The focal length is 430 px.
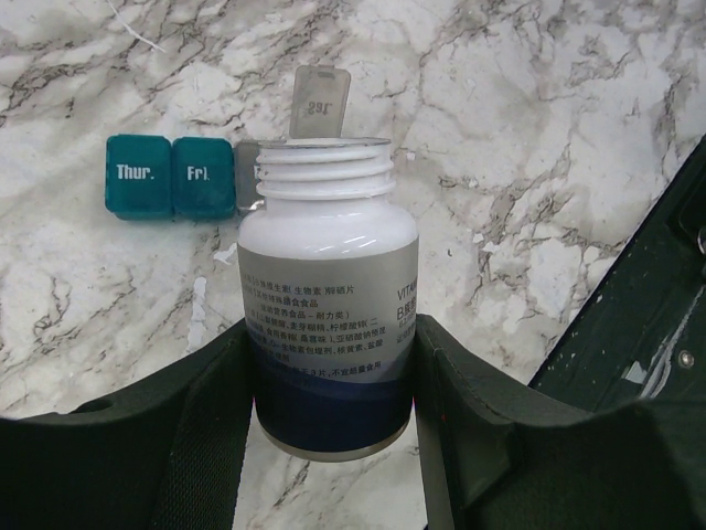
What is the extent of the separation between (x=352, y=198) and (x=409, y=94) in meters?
0.214

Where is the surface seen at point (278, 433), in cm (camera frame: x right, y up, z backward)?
(-2.2, -4.6, -12.2)

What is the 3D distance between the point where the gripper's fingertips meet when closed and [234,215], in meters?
0.112

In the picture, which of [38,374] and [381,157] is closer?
[381,157]

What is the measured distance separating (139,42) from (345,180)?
0.696 ft

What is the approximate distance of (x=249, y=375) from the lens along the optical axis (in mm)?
127

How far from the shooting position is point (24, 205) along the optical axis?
20.4 centimetres

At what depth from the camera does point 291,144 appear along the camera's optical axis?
10.3 centimetres

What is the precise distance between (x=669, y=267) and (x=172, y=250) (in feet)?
1.123

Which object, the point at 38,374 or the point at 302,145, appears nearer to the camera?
the point at 302,145

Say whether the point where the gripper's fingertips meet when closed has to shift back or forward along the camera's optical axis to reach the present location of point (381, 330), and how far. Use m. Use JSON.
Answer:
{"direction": "back", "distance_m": 0.040}

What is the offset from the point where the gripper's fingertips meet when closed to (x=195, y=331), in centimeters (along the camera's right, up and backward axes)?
(-7.3, -1.2, -6.4)

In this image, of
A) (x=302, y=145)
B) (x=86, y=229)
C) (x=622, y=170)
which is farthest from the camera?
(x=622, y=170)

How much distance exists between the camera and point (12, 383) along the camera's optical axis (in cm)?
18.6

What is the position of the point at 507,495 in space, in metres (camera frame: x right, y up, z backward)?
(0.022, -0.032, -0.061)

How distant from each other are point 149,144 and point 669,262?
0.357 meters

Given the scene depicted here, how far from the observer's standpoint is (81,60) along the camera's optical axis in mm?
229

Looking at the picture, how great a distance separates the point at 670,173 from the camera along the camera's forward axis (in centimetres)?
34.7

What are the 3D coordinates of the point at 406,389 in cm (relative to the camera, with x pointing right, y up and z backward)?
(1.4, -3.4, -12.4)

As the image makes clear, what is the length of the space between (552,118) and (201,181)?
259 millimetres

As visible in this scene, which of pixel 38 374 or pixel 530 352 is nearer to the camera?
pixel 38 374

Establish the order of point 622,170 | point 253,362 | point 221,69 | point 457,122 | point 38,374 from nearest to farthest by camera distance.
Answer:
point 253,362 < point 38,374 < point 221,69 < point 457,122 < point 622,170

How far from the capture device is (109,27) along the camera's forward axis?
9.37 inches

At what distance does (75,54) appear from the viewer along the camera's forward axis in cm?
22.9

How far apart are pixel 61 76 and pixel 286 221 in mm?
203

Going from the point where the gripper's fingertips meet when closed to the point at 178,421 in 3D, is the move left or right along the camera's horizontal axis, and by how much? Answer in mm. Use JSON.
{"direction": "left", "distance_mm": 25}

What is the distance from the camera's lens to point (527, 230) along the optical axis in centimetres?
29.0
